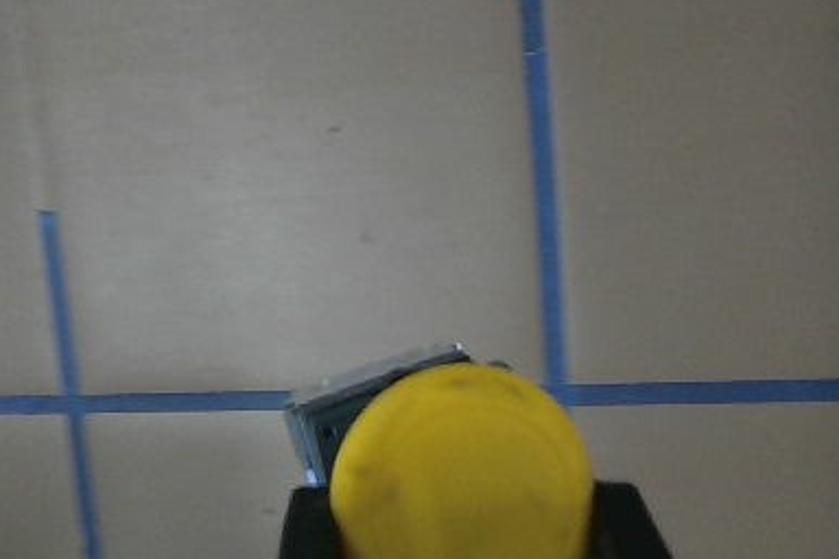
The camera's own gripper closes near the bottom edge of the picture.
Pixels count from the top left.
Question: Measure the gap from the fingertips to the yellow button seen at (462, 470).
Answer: 2.1 centimeters

